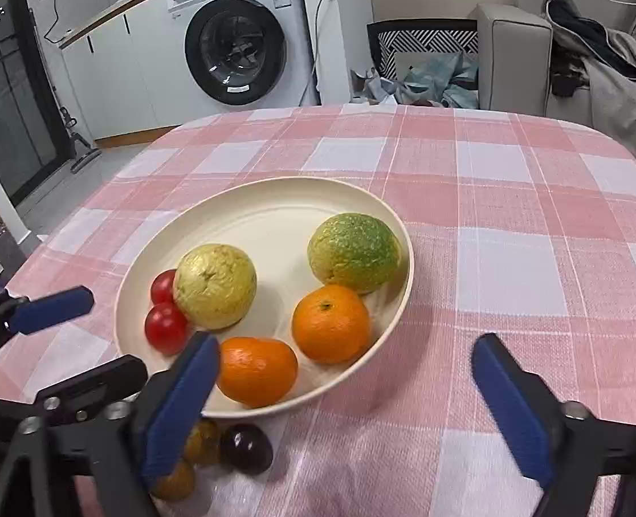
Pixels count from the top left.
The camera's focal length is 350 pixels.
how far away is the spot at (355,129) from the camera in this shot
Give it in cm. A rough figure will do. 40 centimetres
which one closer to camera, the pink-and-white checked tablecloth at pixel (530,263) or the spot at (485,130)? The pink-and-white checked tablecloth at pixel (530,263)
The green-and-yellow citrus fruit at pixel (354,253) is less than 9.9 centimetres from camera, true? No
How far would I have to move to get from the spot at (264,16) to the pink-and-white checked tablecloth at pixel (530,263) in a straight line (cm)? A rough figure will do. 128 centimetres
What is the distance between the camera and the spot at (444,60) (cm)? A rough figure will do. 142 centimetres
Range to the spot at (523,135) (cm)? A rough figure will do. 33 centimetres
